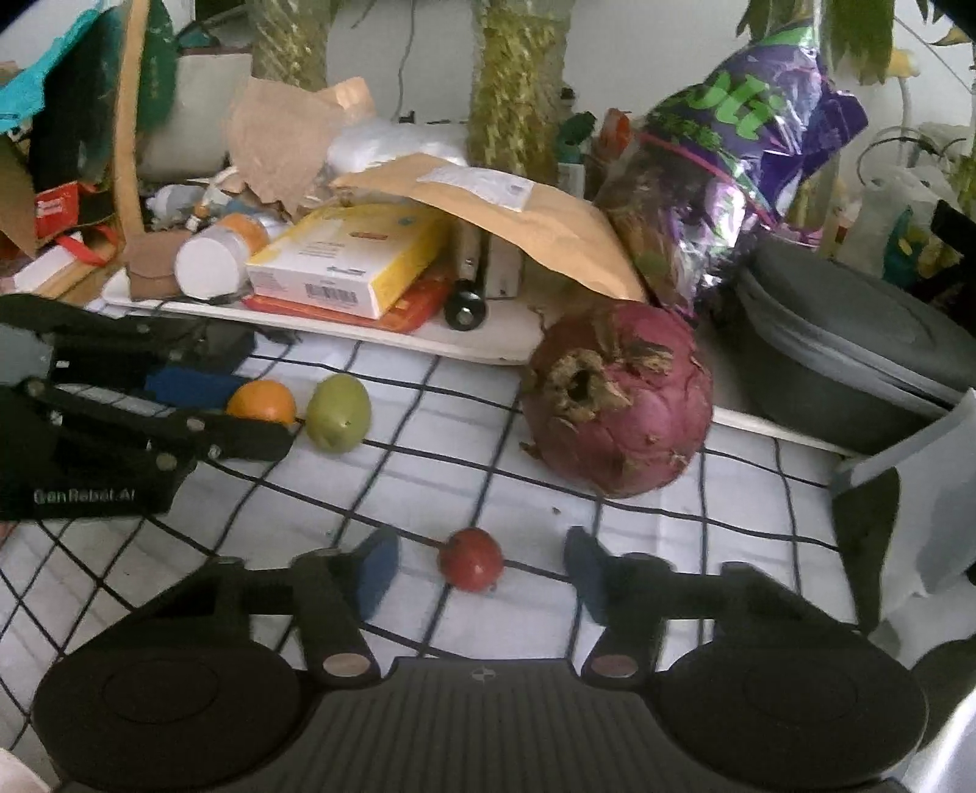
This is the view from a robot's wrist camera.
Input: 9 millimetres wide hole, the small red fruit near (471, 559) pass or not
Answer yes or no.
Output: No.
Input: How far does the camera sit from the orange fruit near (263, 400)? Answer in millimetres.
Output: 175
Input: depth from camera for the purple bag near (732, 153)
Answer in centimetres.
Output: 18.7
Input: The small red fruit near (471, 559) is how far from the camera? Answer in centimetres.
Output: 14.6
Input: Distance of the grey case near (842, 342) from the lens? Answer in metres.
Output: 0.150
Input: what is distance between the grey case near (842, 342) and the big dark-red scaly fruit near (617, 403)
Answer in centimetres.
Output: 11.7
